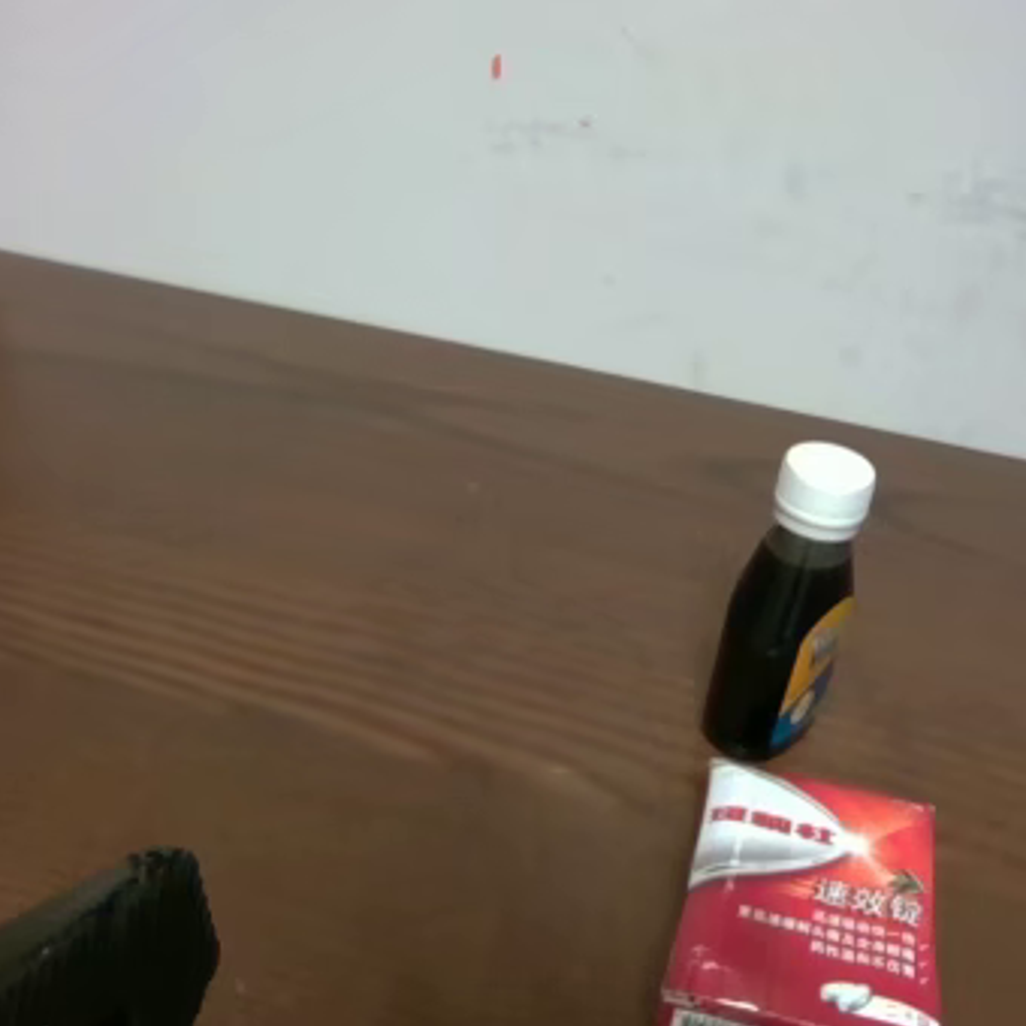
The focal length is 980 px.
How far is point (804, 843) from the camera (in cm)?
27.5
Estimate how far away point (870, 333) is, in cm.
57.1
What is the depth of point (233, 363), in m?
0.56
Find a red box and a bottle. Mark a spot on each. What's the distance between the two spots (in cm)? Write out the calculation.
Red box: at (804, 985), depth ≈ 23.7 cm
Bottle: at (789, 608), depth ≈ 32.1 cm
Gap across the image ≈ 8.7 cm
Depth gap = 32.1 − 23.7 = 8.4 cm
Total distance = √(gap across the image² + depth gap²) = √(8.7² + 8.4²) = 12.1 cm
